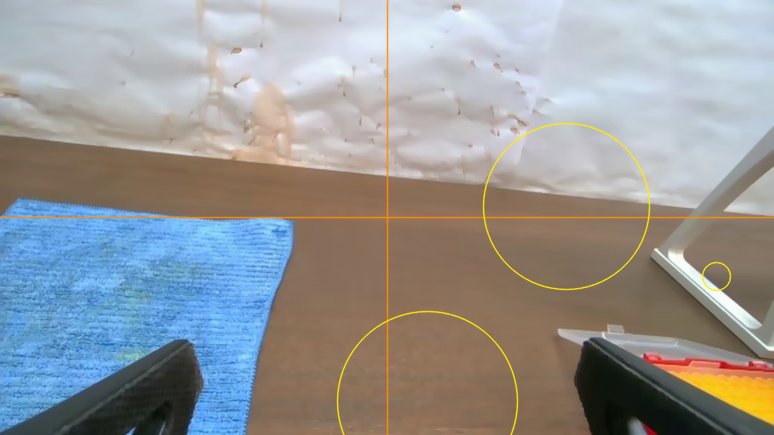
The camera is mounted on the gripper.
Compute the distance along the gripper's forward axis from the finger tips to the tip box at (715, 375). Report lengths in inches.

5.0 inches

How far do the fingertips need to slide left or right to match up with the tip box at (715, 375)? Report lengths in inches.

Right 8.5 inches

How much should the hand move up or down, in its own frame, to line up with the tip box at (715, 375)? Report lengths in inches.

Down 5.2 inches

